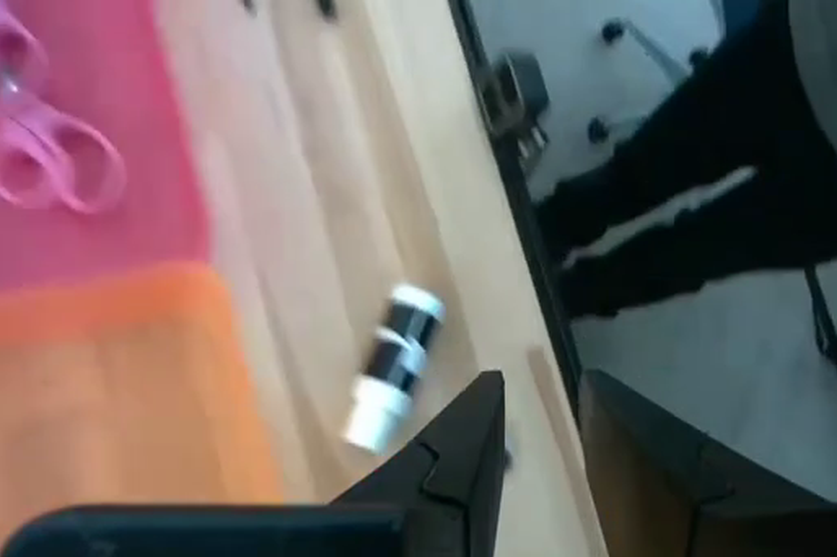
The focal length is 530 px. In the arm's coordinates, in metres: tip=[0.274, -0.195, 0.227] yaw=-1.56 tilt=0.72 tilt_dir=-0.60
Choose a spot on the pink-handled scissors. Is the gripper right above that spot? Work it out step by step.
Pink-handled scissors: at (33, 129)
Spot straight below the gripper: (336, 408)
Error right in the image ≈ -0.165 m
Error up in the image ≈ 0.140 m
Image right, in the arm's axes = (cos(yaw), sin(yaw)) = (cos(-1.56), sin(-1.56)) = (0.011, -1.000)
Image up, in the arm's axes = (-sin(yaw), cos(yaw)) = (1.000, 0.011)
Move = error right * image right + error up * image up = -0.165 * (0.011, -1.000) + 0.140 * (1.000, 0.011) = (0.138, 0.167) m
Goal = tip + move = (0.274, -0.195) + (0.138, 0.167) = (0.412, -0.028) m
Length of the move = sqrt(0.138^2 + 0.167^2) = 0.217 m
Lined up (within 0.02 m)? 0.217 >= 0.02, so no
